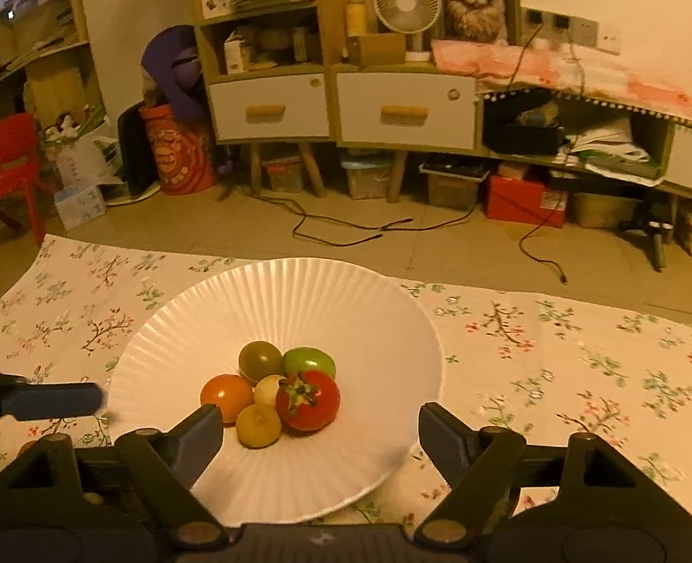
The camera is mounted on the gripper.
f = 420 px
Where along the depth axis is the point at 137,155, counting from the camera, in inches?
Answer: 42.2 in
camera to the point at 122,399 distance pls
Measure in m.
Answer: 0.184 m
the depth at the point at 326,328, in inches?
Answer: 9.4 in
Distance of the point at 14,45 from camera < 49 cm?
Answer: no
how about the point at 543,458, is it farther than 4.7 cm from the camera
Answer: yes
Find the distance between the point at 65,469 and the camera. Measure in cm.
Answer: 6.0 cm
